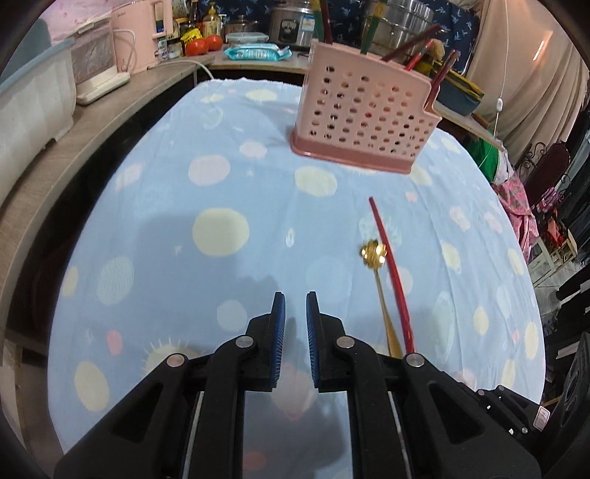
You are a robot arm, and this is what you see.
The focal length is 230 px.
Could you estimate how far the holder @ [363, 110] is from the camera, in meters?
0.220 m
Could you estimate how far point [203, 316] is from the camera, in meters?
0.156 m
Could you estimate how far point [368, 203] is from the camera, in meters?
0.246 m
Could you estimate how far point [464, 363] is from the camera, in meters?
0.156 m
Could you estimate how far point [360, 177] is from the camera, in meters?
0.270 m
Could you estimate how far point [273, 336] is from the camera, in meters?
0.085 m
